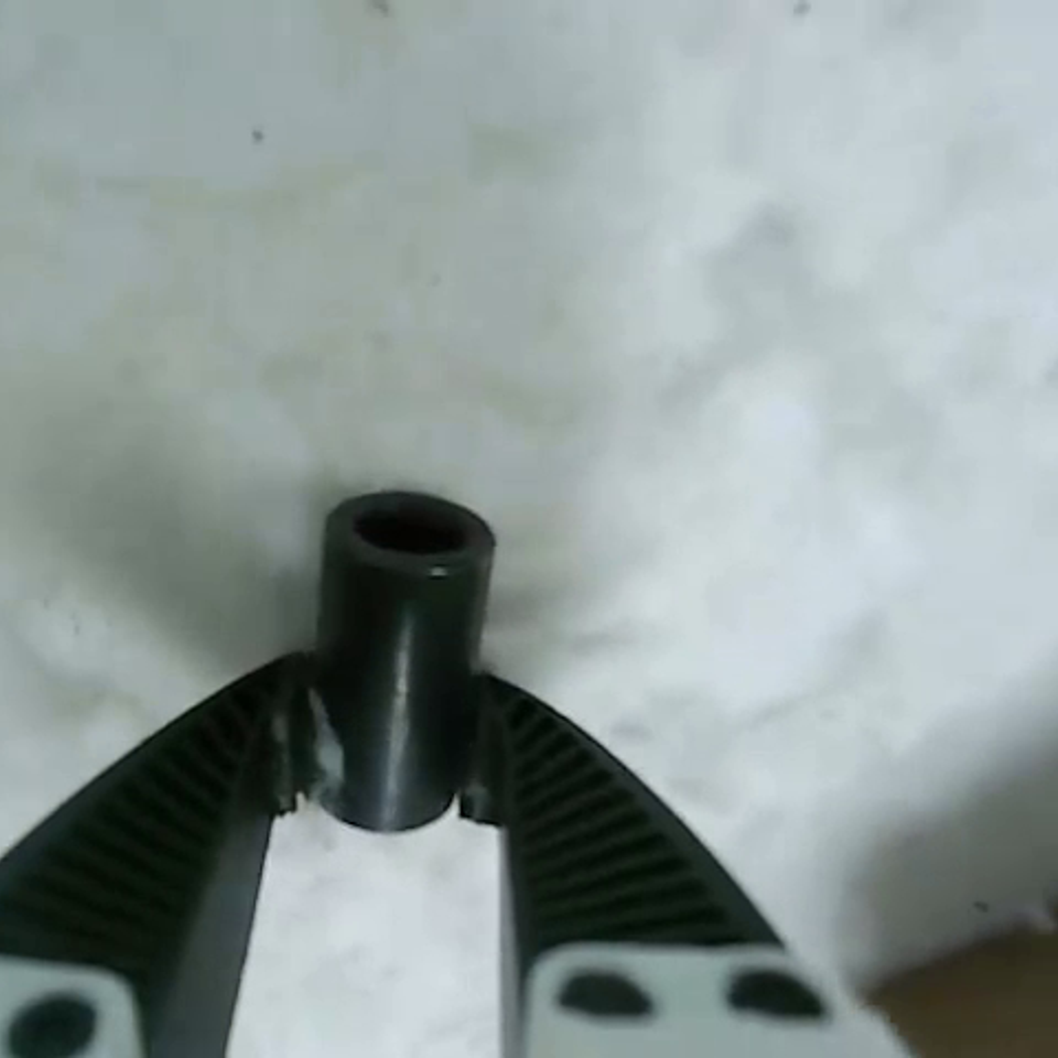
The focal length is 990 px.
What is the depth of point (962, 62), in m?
0.084
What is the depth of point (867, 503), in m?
0.101
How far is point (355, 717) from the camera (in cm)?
10.5
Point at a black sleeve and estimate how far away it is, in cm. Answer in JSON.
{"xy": [404, 616], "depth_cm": 9.7}
